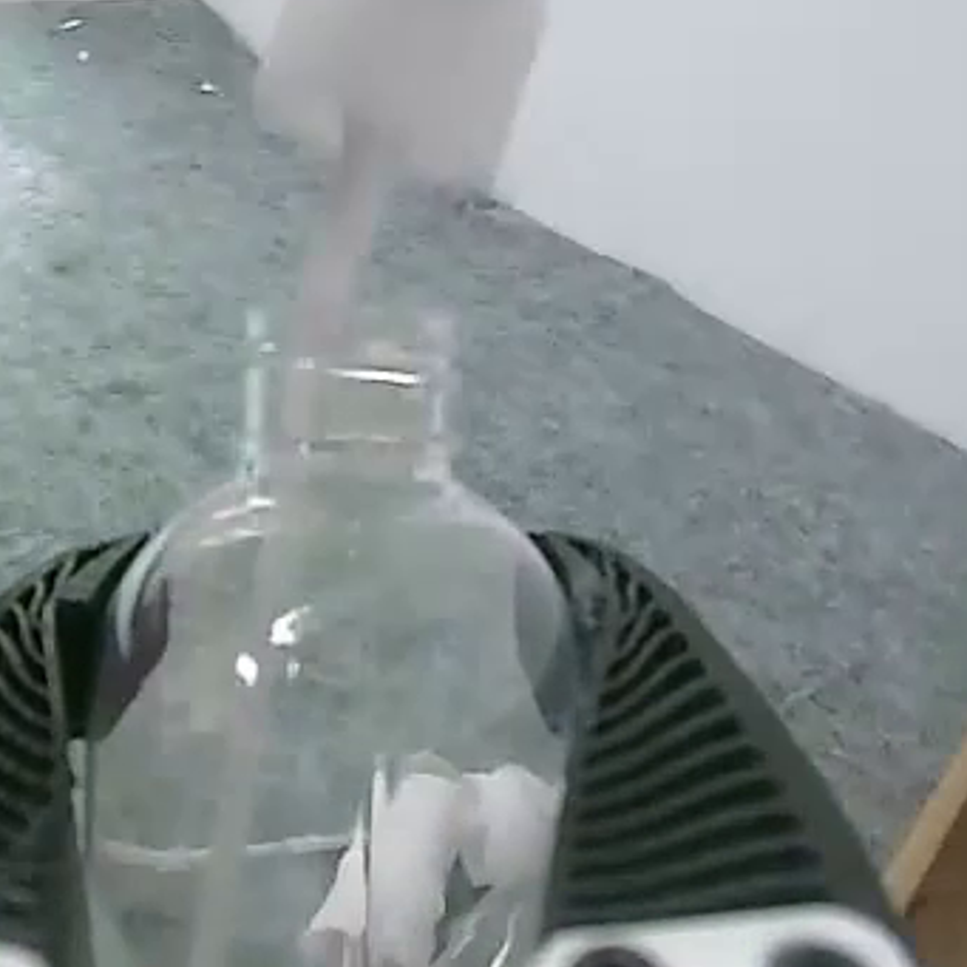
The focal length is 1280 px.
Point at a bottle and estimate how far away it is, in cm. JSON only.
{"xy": [330, 752], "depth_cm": 10.1}
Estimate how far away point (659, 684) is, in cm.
9.9
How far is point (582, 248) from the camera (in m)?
0.576
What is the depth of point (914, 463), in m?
0.475
